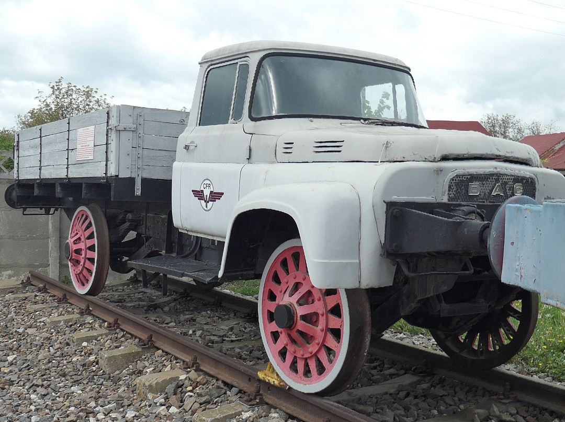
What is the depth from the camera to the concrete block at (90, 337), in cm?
596.9
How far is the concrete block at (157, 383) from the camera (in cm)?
452.3
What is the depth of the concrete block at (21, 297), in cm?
799.6
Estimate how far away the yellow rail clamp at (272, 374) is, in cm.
415.2
